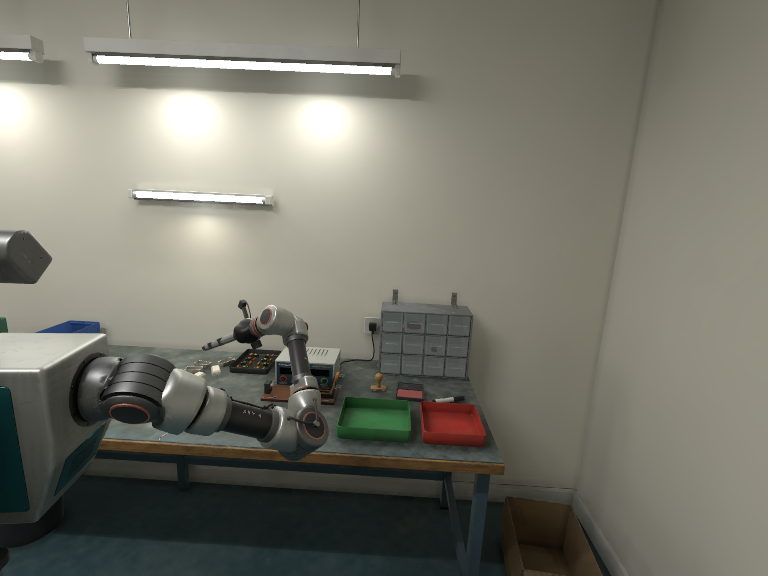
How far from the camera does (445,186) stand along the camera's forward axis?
1748mm

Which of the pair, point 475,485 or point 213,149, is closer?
point 475,485

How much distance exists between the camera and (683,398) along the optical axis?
1333mm

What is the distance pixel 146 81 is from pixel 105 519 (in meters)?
2.012

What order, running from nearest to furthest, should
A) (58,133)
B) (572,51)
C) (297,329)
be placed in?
(297,329) < (572,51) < (58,133)

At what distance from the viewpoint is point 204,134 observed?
5.700ft

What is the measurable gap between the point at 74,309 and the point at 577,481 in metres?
2.699

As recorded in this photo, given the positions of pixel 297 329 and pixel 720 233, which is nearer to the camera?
pixel 297 329

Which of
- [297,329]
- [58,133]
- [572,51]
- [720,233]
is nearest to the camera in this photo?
[297,329]

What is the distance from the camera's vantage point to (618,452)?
1.687 metres

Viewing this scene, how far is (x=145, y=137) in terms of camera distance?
1749 mm

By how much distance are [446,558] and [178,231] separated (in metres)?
1.916

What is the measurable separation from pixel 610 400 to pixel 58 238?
2689 mm

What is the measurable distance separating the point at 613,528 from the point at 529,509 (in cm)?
35.0

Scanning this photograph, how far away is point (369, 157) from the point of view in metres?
1.734

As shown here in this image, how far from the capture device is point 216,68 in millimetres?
1679

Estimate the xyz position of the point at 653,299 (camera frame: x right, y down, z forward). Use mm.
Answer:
(1047, 45, 1514)

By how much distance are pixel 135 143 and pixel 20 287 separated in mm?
945

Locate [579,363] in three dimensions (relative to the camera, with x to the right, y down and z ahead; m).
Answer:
(0.953, 0.368, 1.899)

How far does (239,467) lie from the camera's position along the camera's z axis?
6.519 feet

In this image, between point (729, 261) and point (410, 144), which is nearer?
point (729, 261)

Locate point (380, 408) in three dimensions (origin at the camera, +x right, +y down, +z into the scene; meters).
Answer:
(-0.013, 0.447, 1.444)

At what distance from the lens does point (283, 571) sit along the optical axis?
5.302ft
